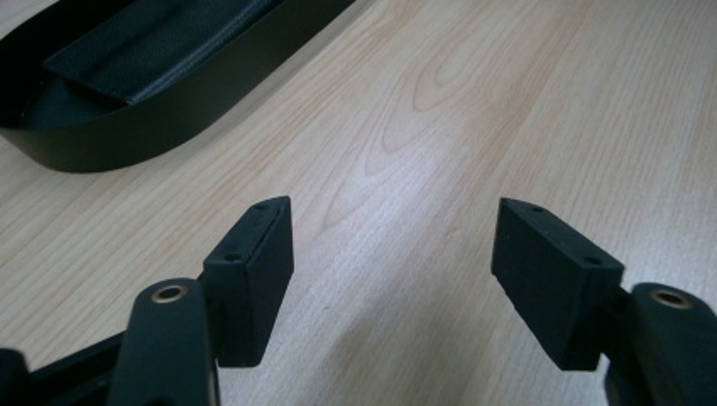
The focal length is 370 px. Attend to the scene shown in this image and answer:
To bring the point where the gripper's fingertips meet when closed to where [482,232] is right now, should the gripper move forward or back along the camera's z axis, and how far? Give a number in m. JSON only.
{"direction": "forward", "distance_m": 0.025}

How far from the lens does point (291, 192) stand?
16.3 centimetres

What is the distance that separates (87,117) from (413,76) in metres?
0.191

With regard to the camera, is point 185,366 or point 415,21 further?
point 415,21

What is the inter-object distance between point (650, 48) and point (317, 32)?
0.596ft

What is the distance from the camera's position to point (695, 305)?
60 millimetres

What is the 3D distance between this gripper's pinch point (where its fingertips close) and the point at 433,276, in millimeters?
31

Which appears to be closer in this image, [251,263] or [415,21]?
[251,263]

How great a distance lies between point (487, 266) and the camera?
0.130 metres

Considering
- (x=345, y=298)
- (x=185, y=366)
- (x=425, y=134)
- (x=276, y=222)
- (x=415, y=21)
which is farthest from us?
(x=415, y=21)

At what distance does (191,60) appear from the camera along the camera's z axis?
0.201 m

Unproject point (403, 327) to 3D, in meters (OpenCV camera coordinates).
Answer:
(0.015, 0.041, 0.123)

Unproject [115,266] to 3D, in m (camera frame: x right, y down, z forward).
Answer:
(-0.102, 0.027, 0.153)

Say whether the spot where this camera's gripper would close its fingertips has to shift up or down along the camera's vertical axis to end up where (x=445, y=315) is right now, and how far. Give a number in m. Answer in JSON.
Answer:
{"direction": "down", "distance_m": 0.030}

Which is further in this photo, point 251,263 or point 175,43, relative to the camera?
point 175,43

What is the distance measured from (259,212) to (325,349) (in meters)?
0.058

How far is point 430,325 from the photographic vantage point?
0.399ft

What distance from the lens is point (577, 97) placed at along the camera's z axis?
0.558 ft

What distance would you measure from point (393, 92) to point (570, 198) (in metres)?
0.099

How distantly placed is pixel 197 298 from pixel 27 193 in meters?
0.189

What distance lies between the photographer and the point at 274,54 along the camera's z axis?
211 millimetres

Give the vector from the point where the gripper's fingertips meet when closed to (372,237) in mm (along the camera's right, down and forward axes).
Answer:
(-4, 6, 30)

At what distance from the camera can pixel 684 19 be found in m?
0.190

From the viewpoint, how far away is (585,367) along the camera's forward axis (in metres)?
0.071

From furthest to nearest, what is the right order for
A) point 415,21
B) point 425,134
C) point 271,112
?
1. point 415,21
2. point 271,112
3. point 425,134

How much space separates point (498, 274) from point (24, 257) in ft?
0.650

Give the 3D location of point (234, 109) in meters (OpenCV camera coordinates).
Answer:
(-0.069, -0.052, 0.202)
